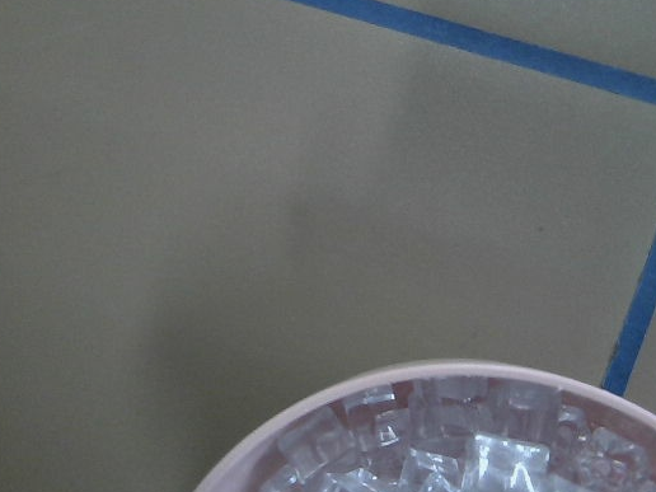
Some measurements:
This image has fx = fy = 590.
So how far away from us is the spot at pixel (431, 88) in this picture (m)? 0.256
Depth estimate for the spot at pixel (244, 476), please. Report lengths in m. 0.219
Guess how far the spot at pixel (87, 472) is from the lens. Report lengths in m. 0.287
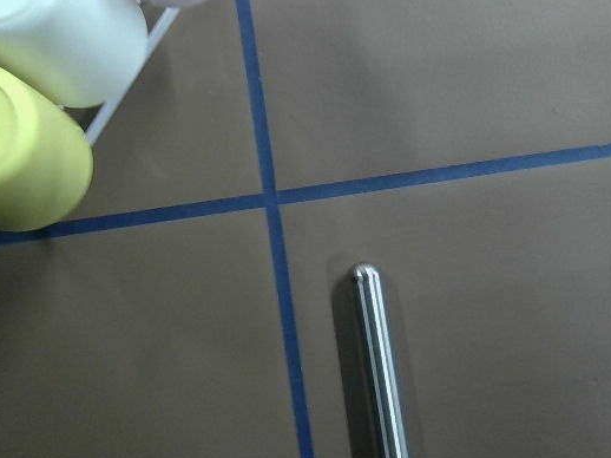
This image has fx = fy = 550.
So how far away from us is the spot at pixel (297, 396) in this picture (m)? 0.379
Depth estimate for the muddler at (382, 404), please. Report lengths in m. 0.361
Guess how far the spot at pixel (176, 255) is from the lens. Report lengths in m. 0.380
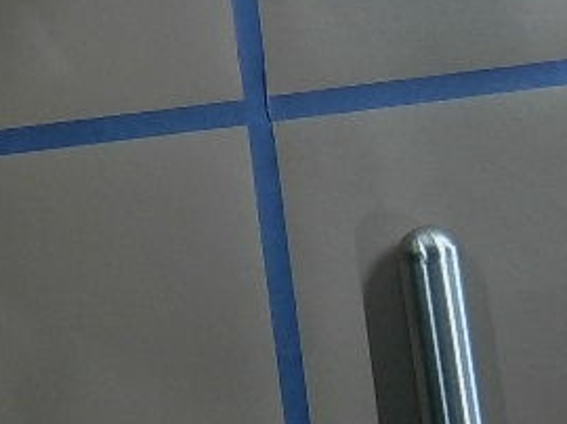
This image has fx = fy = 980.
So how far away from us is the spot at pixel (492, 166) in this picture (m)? 0.383
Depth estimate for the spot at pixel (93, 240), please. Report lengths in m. 0.367
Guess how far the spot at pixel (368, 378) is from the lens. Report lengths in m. 0.378
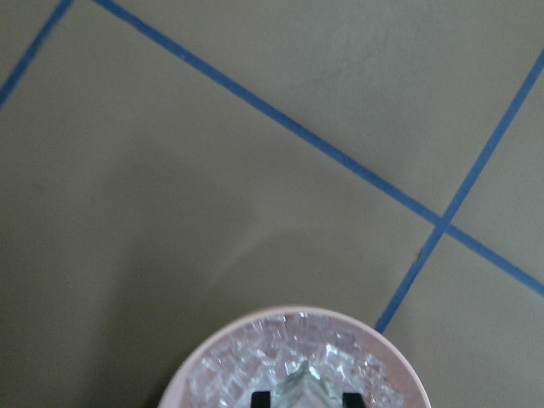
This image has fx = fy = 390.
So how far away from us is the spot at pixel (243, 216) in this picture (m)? 0.366
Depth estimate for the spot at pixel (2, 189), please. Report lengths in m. 0.352
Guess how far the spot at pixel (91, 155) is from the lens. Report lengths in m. 0.357
